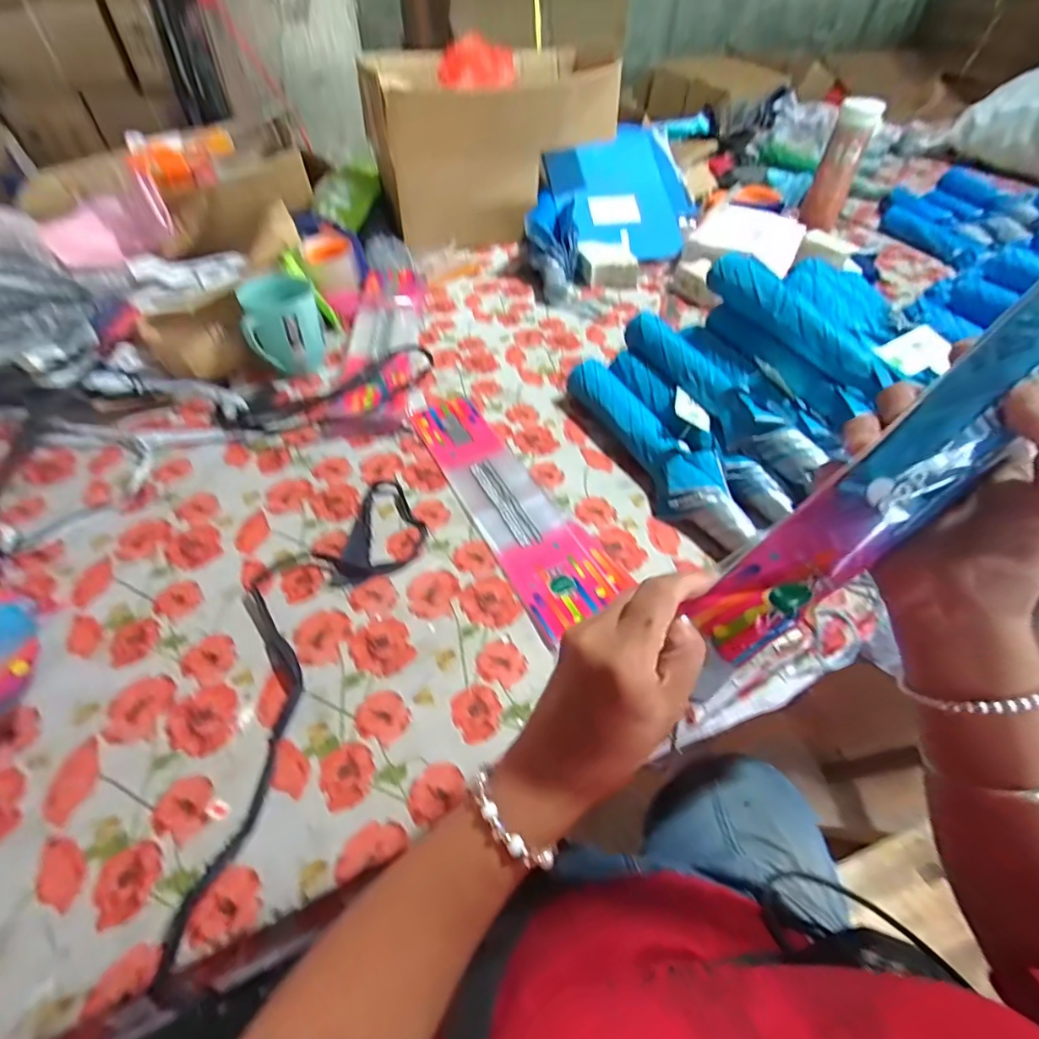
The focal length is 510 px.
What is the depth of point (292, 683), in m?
0.402
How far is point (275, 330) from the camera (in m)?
0.582
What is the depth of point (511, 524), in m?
0.522
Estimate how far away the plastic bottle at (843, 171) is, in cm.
92.6
